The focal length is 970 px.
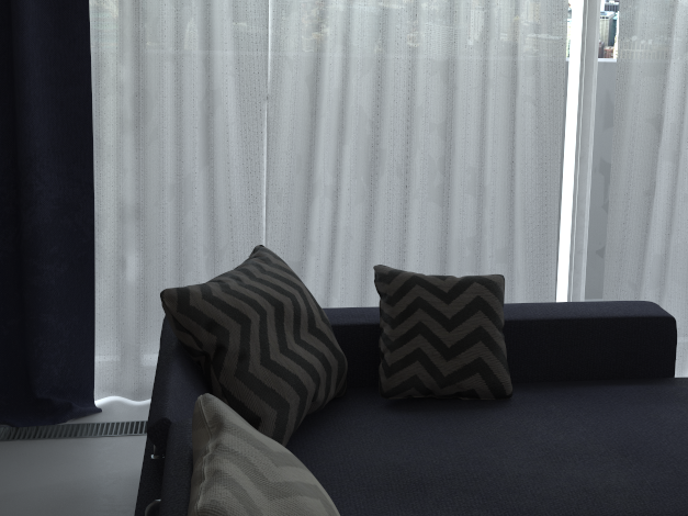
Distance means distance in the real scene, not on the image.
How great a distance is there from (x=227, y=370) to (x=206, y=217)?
1111 millimetres

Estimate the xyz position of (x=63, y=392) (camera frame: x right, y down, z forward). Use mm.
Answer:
(-992, 467, 3578)

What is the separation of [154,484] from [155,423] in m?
0.15

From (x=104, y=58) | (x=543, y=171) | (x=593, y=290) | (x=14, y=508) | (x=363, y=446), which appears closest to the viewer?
(x=363, y=446)

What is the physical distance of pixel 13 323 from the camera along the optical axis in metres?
3.52

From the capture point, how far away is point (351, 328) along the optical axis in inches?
118

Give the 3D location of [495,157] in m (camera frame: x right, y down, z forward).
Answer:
(0.57, -0.38, 3.62)

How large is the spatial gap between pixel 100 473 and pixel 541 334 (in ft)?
4.72

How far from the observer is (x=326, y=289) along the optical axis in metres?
3.63

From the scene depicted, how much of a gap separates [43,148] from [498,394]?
67.2 inches

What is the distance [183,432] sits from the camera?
203 centimetres

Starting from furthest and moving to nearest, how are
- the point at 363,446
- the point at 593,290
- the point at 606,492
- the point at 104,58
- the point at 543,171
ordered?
the point at 593,290, the point at 543,171, the point at 104,58, the point at 363,446, the point at 606,492

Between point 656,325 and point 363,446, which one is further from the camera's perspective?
point 656,325

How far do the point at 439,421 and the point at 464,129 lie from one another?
4.13 feet

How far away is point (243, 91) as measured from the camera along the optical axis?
11.2 feet

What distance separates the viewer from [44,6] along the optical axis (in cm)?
320

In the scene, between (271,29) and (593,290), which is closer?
(271,29)

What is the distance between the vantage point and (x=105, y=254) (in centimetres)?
353

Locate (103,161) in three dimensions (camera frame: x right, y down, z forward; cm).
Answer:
(-84, -34, 342)

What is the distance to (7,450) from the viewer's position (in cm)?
330

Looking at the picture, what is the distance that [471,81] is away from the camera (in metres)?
3.54

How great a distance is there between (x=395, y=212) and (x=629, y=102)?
97 cm

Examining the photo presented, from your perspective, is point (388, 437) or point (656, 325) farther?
point (656, 325)
